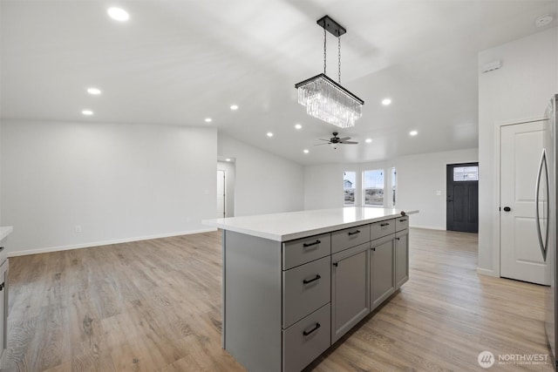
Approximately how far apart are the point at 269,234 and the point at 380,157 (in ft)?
26.0

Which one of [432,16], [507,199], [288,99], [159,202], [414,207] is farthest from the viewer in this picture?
[414,207]

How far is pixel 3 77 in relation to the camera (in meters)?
3.04

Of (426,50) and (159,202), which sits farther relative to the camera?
(159,202)

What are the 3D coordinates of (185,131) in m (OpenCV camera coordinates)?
(-2.38, -1.37, 6.18)

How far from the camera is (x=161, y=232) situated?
5840mm

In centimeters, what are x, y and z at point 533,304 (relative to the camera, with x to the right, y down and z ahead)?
(247, 115, 237)

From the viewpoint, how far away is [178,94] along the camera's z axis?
13.7 ft

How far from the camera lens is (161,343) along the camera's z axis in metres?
1.83

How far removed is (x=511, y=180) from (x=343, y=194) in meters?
6.74

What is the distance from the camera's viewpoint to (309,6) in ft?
7.46

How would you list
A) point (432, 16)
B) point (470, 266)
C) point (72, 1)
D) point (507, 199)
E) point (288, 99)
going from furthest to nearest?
point (288, 99)
point (470, 266)
point (507, 199)
point (432, 16)
point (72, 1)

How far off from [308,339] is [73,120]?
592 centimetres

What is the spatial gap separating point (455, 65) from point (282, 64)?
2.50 metres

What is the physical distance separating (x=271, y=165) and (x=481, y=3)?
7393 millimetres

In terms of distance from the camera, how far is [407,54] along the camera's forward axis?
10.6 ft

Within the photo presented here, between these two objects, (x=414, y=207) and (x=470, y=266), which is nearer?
(x=470, y=266)

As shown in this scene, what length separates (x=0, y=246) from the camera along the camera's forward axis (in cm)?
150

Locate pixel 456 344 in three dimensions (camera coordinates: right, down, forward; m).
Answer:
(1.29, 1.16, 1.78)

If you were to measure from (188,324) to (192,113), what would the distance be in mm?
4357

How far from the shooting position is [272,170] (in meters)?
9.36

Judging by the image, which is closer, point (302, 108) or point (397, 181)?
point (302, 108)

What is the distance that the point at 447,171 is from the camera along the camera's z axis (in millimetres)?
6910
